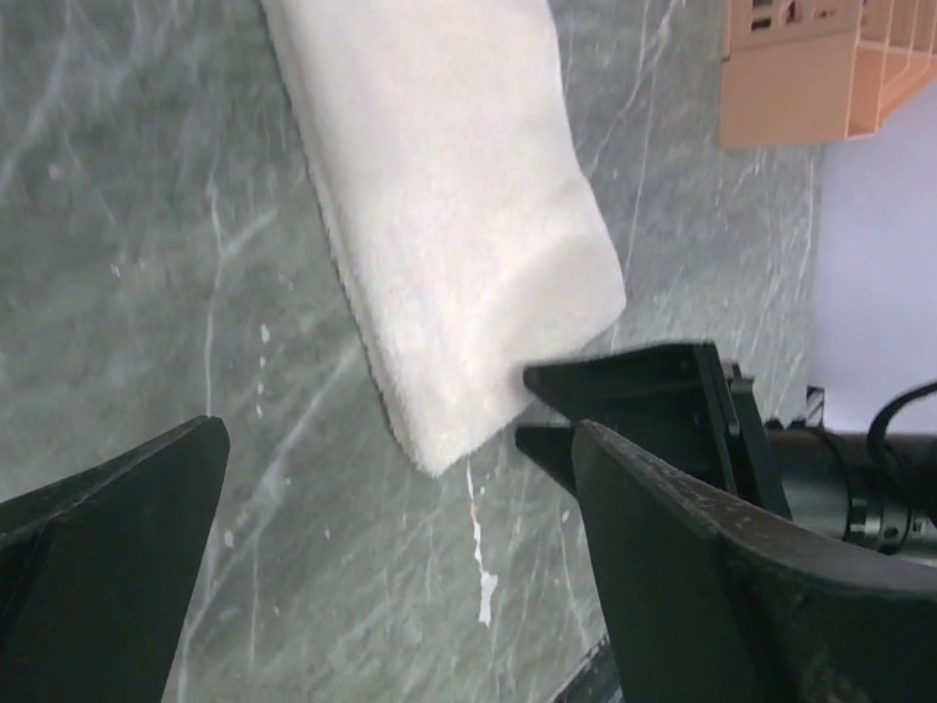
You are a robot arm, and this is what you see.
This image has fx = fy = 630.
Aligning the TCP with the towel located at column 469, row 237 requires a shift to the right.
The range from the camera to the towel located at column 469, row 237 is 29.1 centimetres.
